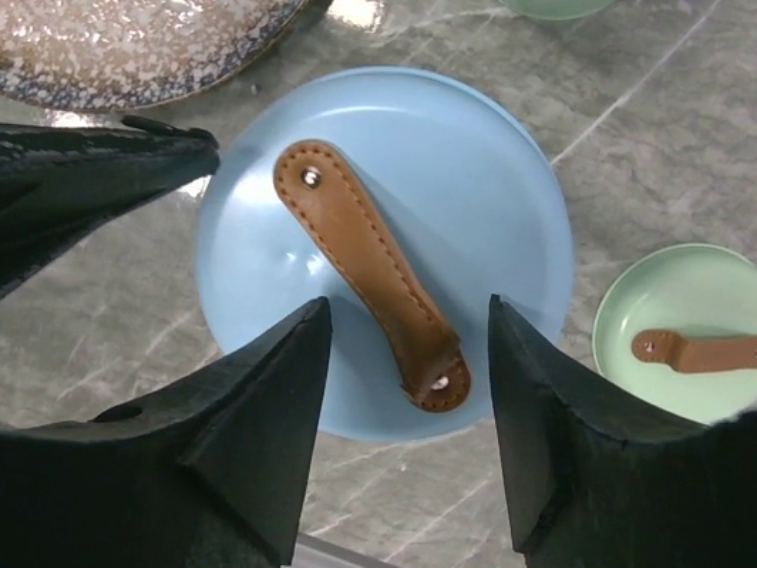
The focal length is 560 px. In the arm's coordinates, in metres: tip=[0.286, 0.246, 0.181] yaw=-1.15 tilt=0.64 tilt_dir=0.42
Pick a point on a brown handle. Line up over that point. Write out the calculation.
Brown handle: at (374, 275)
Where the gripper would land: (406, 312)
Error right in the picture ≈ -0.007 m
Error up in the picture ≈ 0.013 m
Picture right, in the arm's axes = (cos(yaw), sin(yaw)) = (cos(-1.15), sin(-1.15)) = (0.408, -0.913)
Picture up, in the arm's axes = (-sin(yaw), cos(yaw)) = (0.913, 0.408)
Move = error right × picture right + error up × picture up = -0.007 × (0.408, -0.913) + 0.013 × (0.913, 0.408) = (0.009, 0.012) m
Target = tip + move = (0.286, 0.246) + (0.009, 0.012) = (0.295, 0.258) m
Distance to move = √(0.009² + 0.012²) = 0.015 m
Lined up to begin with (within 0.02 m)? 0.015 < 0.02, so yes
